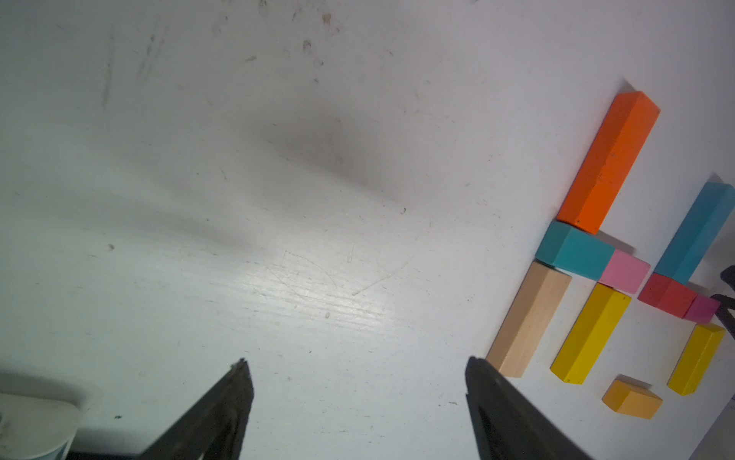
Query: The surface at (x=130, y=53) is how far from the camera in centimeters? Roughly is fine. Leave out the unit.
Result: 10
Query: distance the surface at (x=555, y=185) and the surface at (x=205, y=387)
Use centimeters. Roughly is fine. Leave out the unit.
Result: 26
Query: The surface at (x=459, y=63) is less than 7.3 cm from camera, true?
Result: Nope.
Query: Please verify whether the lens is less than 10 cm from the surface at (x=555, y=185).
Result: Nope.
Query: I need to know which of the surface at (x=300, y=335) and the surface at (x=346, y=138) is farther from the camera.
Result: surface at (x=300, y=335)
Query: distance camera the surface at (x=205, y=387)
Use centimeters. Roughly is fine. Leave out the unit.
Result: 15
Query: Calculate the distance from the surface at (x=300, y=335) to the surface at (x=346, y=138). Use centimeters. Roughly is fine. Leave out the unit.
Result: 11
